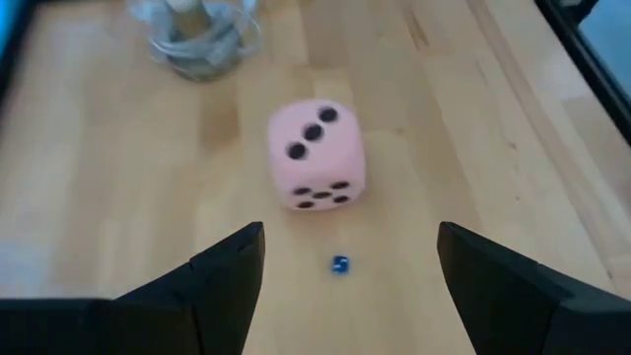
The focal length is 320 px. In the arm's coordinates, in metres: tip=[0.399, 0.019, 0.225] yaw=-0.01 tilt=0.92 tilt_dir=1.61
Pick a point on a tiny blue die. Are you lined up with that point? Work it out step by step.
Tiny blue die: pixel (339, 265)
Where the gripper would land, going straight down: (345, 325)
Offset right in the image ≈ -0.004 m
Offset up in the image ≈ 0.051 m
Image right, in the arm's axes = (cos(yaw), sin(yaw)) = (cos(-0.01), sin(-0.01)) = (1.000, -0.010)
Image up, in the arm's axes = (-sin(yaw), cos(yaw)) = (0.010, 1.000)
Move = offset right · image right + offset up · image up = -0.004 · (1.000, -0.010) + 0.051 · (0.010, 1.000) = (-0.003, 0.051) m
Goal = tip + move = (0.399, 0.019) + (-0.003, 0.051) = (0.396, 0.070) m
Distance to move = √((-0.003)² + 0.051²) = 0.051 m
Lined up (within 0.02 m)? 0.051 ≥ 0.02, so no
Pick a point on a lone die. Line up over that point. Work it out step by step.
Lone die: pixel (315, 156)
Where the gripper would land, going straight down: (345, 325)
Offset right in the image ≈ -0.019 m
Offset up in the image ≈ 0.119 m
Image right, in the arm's axes = (cos(yaw), sin(yaw)) = (cos(-0.01), sin(-0.01)) = (1.000, -0.010)
Image up, in the arm's axes = (-sin(yaw), cos(yaw)) = (0.010, 1.000)
Move = offset right · image right + offset up · image up = -0.019 · (1.000, -0.010) + 0.119 · (0.010, 1.000) = (-0.018, 0.119) m
Goal = tip + move = (0.399, 0.019) + (-0.018, 0.119) = (0.381, 0.138) m
Distance to move = √((-0.018)² + 0.119²) = 0.120 m
Lined up before moving (within 0.02 m)? 0.120 ≥ 0.02, so no
